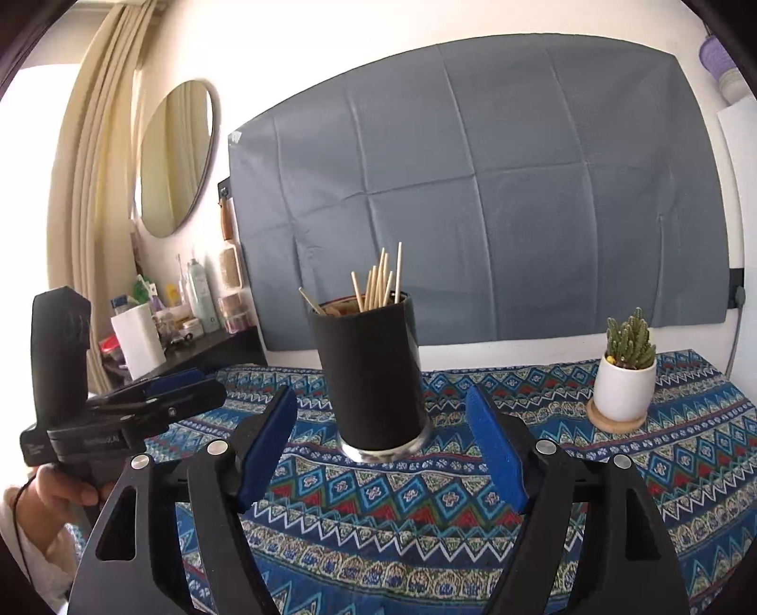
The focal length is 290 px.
> Grasp planning: width of the black holder at (369, 351)?
(1) 9.9 cm
(2) 6.0 cm
1
> Is the black holder at (369, 351) or is the patterned cloth the farther one from the camera?
(1) the black holder
(2) the patterned cloth
1
> If you stretched a string from the potted cactus at (624, 385) straight to the black holder at (369, 351), how long would it be?
(1) 26.5 cm
(2) 38.0 cm
1
